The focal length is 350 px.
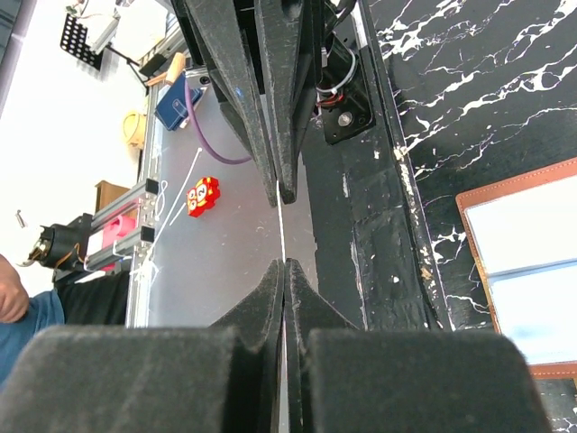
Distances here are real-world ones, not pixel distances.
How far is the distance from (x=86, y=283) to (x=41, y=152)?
1.57 m

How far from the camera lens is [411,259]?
36.1 centimetres

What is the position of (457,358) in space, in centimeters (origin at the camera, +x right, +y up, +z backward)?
(1.5, -1.2, -3.1)

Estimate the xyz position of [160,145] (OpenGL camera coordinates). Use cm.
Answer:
(-29.1, 16.8, -79.6)

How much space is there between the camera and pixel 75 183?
2234 millimetres

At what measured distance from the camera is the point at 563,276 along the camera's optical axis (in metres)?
0.26

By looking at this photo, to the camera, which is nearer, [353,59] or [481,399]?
[481,399]

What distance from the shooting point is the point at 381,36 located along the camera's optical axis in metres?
0.46

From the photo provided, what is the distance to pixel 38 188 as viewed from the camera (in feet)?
6.79

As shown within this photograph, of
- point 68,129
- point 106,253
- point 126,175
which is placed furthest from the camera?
point 126,175

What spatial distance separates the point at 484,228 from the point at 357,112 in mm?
220

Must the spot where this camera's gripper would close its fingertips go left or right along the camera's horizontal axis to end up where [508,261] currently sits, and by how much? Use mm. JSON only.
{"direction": "right", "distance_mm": 181}

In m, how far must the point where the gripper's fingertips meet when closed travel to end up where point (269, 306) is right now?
0.06

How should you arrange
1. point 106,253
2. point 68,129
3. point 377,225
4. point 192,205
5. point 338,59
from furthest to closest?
point 68,129, point 106,253, point 192,205, point 338,59, point 377,225

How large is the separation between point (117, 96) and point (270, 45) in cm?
289.2

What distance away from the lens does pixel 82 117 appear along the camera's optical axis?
2.36m

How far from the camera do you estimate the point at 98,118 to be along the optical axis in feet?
8.05

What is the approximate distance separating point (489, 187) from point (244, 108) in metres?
0.26

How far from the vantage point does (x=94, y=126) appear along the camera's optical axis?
2412 millimetres

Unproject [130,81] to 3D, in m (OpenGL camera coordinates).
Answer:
(-1.226, 1.069, -2.708)

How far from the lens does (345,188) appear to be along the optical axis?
431mm

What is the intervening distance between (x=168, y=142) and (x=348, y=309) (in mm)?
578

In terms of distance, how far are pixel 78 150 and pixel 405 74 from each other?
2.43m

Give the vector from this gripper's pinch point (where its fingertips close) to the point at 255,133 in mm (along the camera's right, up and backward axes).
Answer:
(-13, 56, -1)

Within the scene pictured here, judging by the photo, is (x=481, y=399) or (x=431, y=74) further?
(x=431, y=74)

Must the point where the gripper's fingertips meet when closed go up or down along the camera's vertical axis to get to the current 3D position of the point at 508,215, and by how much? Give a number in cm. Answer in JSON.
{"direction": "up", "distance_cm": 2.4}
